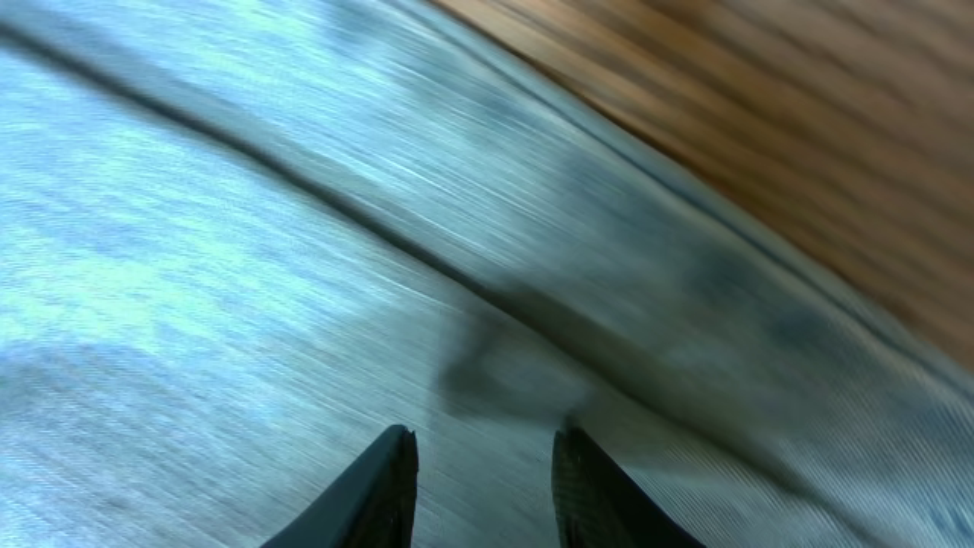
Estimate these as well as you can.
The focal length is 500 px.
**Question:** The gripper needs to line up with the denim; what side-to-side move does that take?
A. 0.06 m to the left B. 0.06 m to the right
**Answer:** A

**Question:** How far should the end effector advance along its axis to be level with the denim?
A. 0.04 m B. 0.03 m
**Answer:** B

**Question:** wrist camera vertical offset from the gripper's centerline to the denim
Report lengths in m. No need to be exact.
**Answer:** 0.01 m up.

